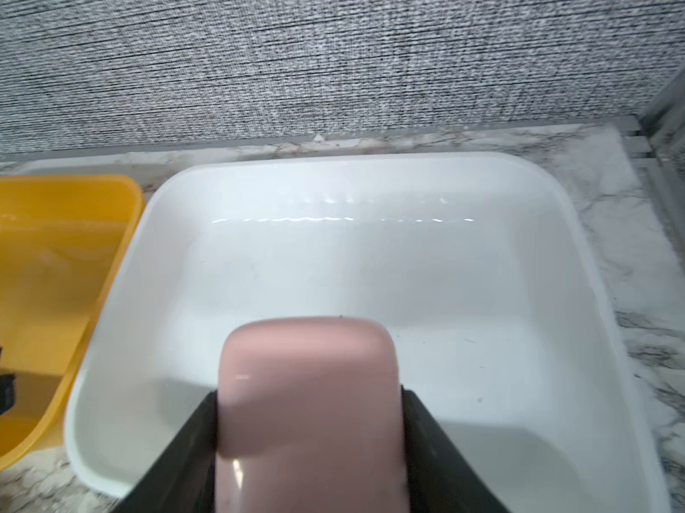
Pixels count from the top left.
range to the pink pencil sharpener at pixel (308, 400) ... 3.4 in
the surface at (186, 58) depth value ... 12.7 in
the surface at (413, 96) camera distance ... 14.1 in
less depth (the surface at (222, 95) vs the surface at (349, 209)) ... the surface at (349, 209)
